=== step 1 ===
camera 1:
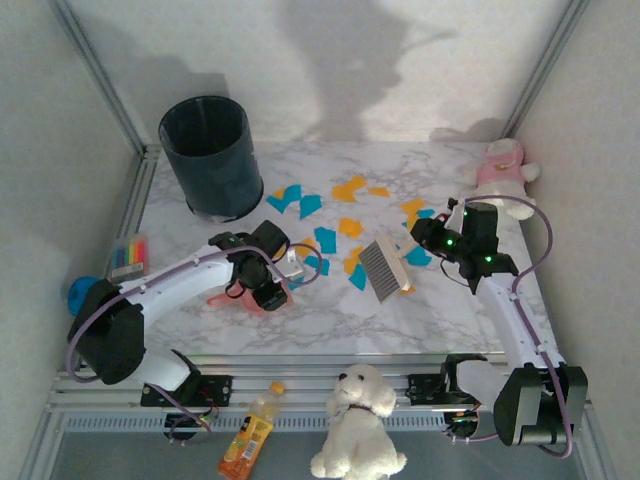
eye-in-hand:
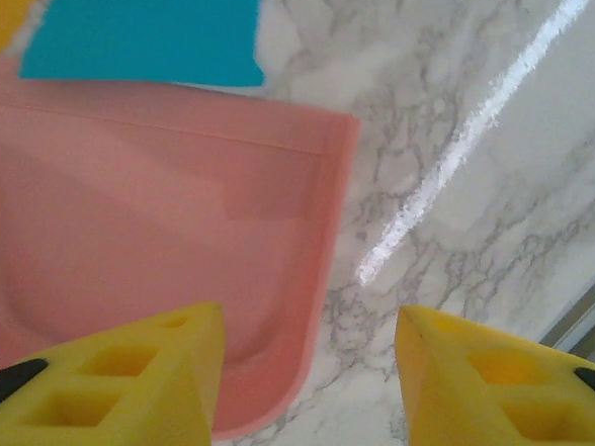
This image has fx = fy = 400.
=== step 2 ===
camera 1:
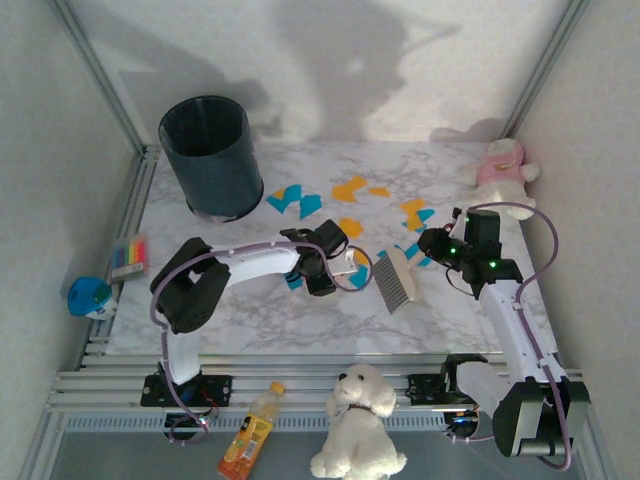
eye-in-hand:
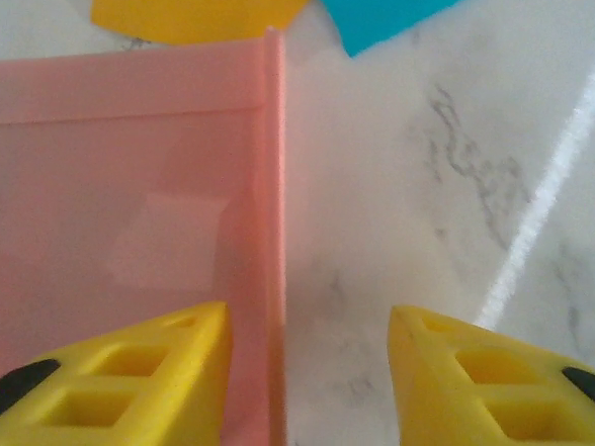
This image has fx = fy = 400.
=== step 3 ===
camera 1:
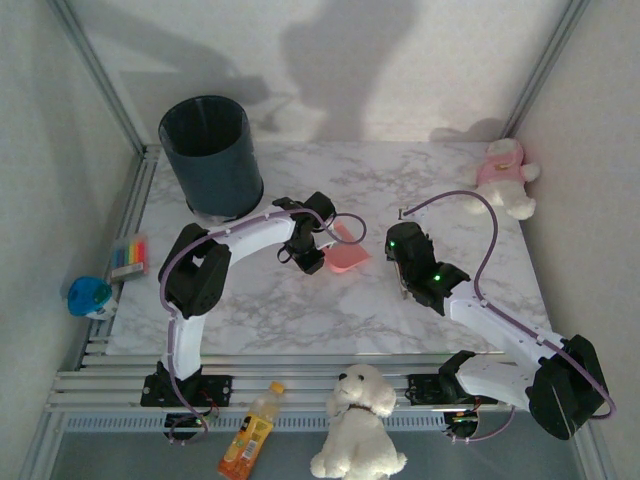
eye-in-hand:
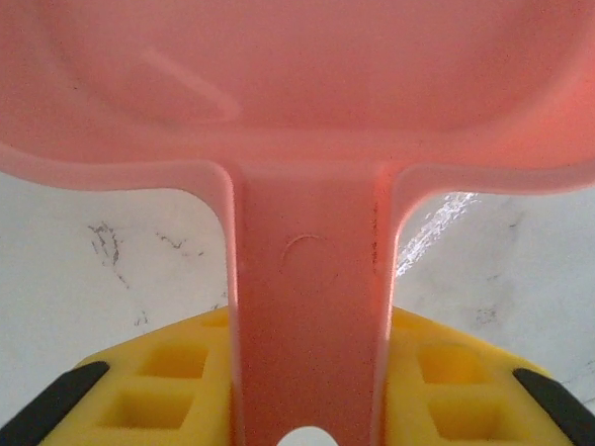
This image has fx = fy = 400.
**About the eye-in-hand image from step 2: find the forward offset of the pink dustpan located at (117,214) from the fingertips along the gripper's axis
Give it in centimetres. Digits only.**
2.2

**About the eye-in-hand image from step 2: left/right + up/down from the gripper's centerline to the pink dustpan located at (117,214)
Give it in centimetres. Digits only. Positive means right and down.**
-5.3, -1.7

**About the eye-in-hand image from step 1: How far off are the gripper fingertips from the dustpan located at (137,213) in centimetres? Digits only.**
9.3

